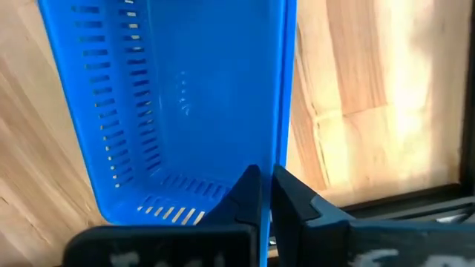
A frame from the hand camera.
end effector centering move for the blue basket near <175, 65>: 5.7 cm left / 4.2 cm up
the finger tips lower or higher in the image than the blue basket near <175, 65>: lower
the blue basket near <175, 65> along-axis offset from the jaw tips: 8.0 cm
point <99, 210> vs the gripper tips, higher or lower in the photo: lower
